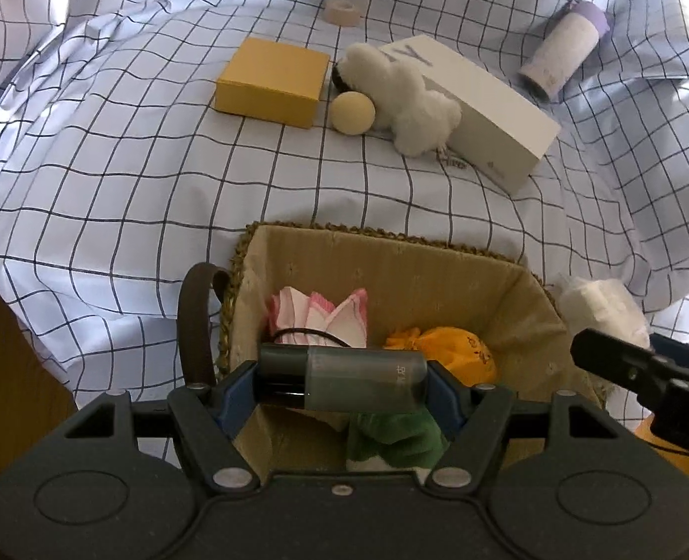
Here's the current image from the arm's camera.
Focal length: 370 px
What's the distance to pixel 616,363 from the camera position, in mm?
It's roughly 122 millimetres from the lens.
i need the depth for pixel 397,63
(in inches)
10.1 inches from the camera.
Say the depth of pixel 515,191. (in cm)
Around 30.5 centimetres.
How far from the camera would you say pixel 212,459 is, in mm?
Around 62 millimetres.
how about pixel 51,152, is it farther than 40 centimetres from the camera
No.
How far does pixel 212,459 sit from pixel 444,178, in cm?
Around 27.7 centimetres.
